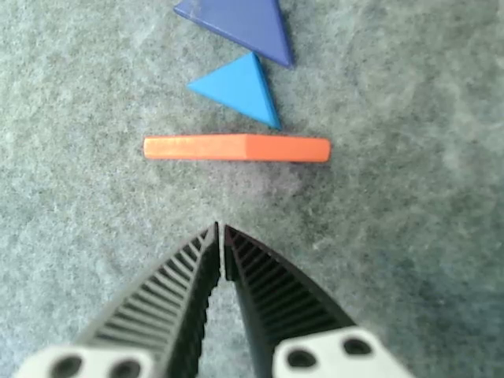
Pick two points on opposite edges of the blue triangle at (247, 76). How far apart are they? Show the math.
True size ≈ 2.2 cm
Edges: (233, 108), (257, 56)
Apparent size = √((257 - 233)² + (108 - 56)²) = 57 px
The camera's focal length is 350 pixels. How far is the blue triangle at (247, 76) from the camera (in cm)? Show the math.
Distance from the camera = focal length × true size / apparent size = 350 × 2.2 / 57 = 13.5 cm
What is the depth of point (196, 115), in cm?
15.8
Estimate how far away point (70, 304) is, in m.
0.183
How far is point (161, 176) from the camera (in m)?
0.165
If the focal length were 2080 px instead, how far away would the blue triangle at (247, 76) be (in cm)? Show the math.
Distance from the camera = focal length × true size / apparent size = 2080 × 2.2 / 57 = 80.3 cm
